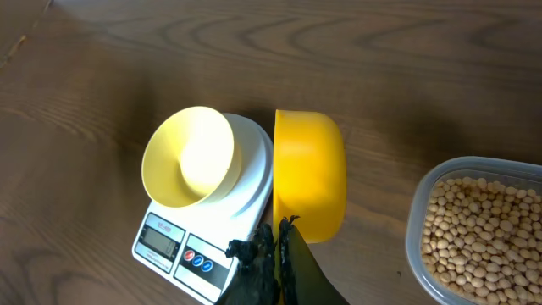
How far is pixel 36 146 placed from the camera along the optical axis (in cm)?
54.5

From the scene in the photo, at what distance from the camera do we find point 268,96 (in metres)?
0.400

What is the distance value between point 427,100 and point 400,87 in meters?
0.034

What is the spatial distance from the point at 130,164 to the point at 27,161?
273 millimetres

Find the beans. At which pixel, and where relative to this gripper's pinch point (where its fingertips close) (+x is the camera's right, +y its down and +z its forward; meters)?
(483, 229), offset (0.171, 0.027, 0.122)

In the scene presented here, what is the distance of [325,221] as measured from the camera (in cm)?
11.2

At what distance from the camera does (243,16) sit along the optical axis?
48.6 cm

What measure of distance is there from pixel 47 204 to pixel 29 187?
0.243 ft

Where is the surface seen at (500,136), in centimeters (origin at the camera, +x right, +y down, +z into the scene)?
(24.0, -1.5, 28.2)

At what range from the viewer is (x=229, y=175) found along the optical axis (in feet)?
0.949

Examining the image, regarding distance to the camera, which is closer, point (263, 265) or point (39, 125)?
point (263, 265)

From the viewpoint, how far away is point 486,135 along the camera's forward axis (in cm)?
28.6

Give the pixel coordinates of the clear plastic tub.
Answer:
[419,213]

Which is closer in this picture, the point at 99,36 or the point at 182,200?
the point at 182,200

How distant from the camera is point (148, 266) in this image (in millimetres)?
344

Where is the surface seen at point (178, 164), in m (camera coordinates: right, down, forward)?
(-0.114, 0.017, 0.347)

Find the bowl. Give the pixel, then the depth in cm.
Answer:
[188,157], 34.6 cm

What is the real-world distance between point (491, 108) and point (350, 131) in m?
0.150

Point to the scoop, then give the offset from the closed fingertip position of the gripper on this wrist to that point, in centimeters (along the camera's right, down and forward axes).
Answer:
(309, 173), offset (1.7, -2.6, 1.5)

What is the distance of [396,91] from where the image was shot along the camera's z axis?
33.8 cm

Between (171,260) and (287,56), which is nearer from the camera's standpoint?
(171,260)
